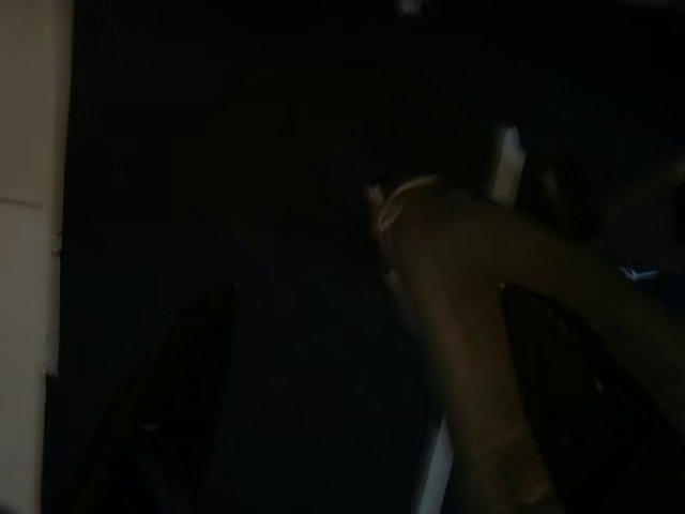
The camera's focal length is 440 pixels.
Q: Give me the depth of the point at <54, 287>.
A: The point at <54, 287> lies at roughly 61.1 cm from the camera.
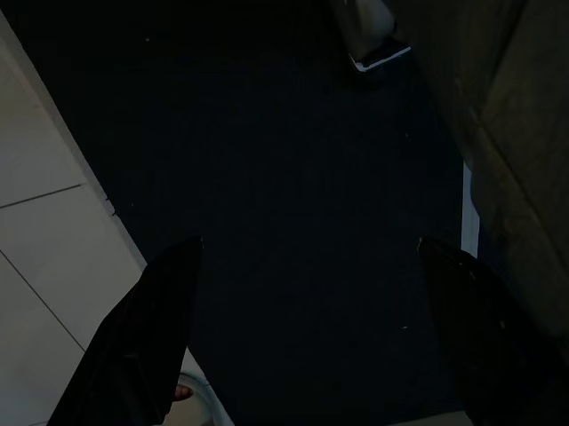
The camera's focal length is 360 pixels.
Q: Give me the depth of the point at <145, 215>.
A: The point at <145, 215> lies at roughly 58.5 cm from the camera.
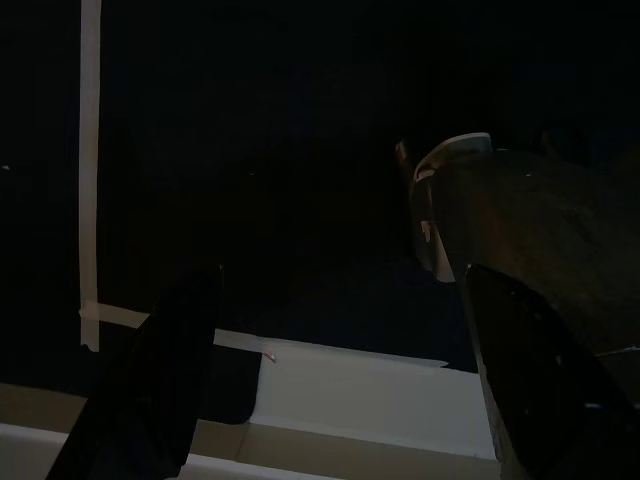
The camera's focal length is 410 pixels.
Q: Give me the depth of the point at <557, 83>.
A: The point at <557, 83> lies at roughly 56.9 cm from the camera.
